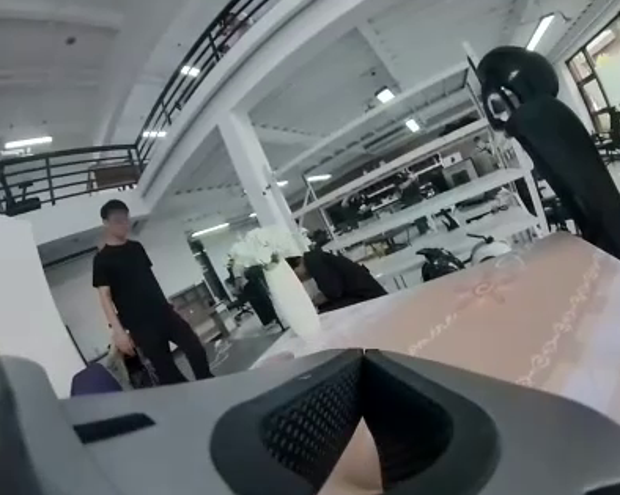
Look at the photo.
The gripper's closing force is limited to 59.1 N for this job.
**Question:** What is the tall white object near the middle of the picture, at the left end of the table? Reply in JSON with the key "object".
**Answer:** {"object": "vase"}

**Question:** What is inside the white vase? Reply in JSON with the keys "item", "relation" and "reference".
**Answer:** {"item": "white flowers", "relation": "in", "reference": "white vase"}

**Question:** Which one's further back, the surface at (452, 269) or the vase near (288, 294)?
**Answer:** The surface at (452, 269).

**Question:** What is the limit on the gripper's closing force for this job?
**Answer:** The closing force is limited to 59.1 N.

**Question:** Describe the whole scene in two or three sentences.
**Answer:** The tilted view shows a large indoor workspace with white beams, ceiling lights and an upper level with a black railing. A person in dark clothes stands on the left, another leans over behind a vase of white flowers, and shelves full of equipment stand in the background. A table with a patterned covering is on the right, and the dark gripper fills the bottom of the view.

